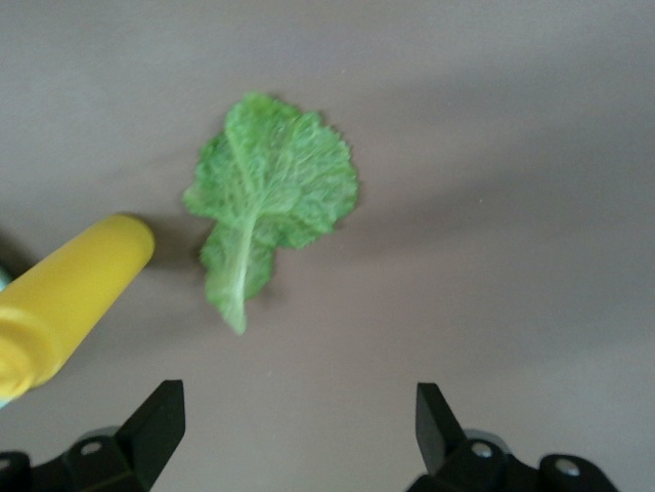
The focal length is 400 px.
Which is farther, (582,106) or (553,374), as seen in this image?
(553,374)

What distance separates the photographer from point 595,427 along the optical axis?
42.3cm

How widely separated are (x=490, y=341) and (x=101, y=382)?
1.209 ft

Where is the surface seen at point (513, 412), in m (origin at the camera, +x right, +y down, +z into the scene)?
(0.190, 0.171, 0.408)

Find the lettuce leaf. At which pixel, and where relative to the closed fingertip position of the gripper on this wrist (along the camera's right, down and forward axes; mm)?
[268, 201], offset (-33, -93, 121)

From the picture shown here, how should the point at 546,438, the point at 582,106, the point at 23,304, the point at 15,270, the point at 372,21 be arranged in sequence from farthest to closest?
the point at 546,438, the point at 15,270, the point at 582,106, the point at 372,21, the point at 23,304

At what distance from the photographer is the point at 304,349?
36.4 centimetres

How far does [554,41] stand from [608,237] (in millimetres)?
167

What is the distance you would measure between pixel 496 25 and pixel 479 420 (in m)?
0.364

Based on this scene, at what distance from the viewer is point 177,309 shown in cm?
34.2

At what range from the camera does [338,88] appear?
27.6 cm

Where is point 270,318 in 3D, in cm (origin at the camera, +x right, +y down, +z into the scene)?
(-5.2, 6.2, 35.0)

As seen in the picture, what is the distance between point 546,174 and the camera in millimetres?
306

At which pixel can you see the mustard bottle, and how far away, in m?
(67, 296), 0.210 m

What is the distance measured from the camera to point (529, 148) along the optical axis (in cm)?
29.7

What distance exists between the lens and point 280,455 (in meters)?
0.420

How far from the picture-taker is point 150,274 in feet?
1.074

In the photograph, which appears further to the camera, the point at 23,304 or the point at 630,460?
the point at 630,460
